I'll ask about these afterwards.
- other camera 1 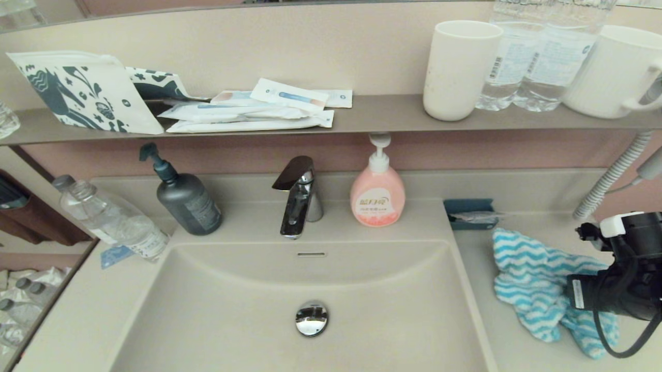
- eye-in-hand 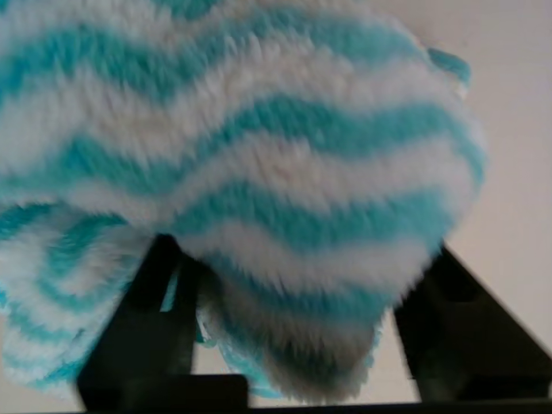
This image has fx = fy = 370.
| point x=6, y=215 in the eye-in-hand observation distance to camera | 10.8 centimetres |
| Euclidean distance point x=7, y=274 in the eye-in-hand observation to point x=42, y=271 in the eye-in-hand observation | 1.1 centimetres |
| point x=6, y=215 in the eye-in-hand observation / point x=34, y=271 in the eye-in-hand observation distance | 1.9 centimetres |
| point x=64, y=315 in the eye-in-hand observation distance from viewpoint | 10.8 centimetres |
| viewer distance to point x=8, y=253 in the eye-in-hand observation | 10.9 centimetres |
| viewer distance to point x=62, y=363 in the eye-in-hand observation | 11.2 centimetres |
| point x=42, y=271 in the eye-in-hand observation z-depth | 10.9 centimetres |
